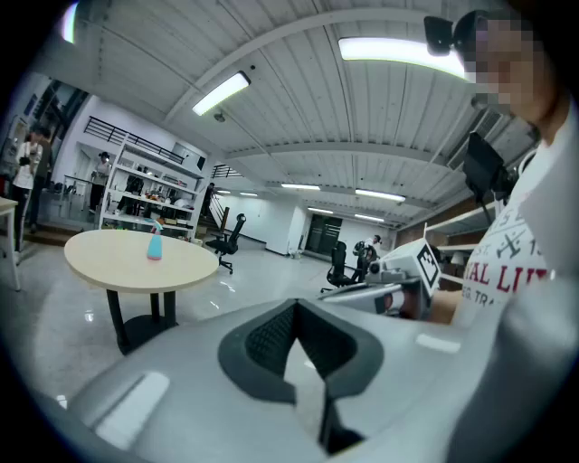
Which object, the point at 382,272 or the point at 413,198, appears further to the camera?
the point at 413,198

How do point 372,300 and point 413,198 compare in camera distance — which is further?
point 413,198

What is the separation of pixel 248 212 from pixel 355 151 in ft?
16.937

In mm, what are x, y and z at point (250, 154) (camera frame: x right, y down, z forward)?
(-1049, -1923, 3013)

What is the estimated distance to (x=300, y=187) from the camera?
372.0 cm

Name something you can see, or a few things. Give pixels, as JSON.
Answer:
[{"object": "bottle", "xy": [154, 247]}]

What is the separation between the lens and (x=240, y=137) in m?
2.569

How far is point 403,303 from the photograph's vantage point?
126 mm

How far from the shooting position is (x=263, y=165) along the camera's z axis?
12.432 ft

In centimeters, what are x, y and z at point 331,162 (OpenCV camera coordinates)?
(88.2, -159.1, 284.4)

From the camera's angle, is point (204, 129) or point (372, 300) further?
point (204, 129)

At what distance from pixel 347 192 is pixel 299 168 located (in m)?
1.618

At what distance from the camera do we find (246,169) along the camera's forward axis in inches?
167.42

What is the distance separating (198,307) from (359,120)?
328.5 centimetres

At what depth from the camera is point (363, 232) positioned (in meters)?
5.074

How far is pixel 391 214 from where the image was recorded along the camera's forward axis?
4.628 metres

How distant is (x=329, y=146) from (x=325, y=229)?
3656 mm

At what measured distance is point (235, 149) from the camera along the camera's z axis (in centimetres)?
316.4
